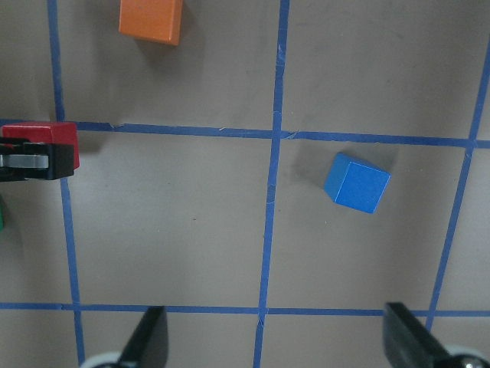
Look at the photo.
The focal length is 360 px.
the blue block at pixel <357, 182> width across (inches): 3
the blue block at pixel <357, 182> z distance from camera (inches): 15
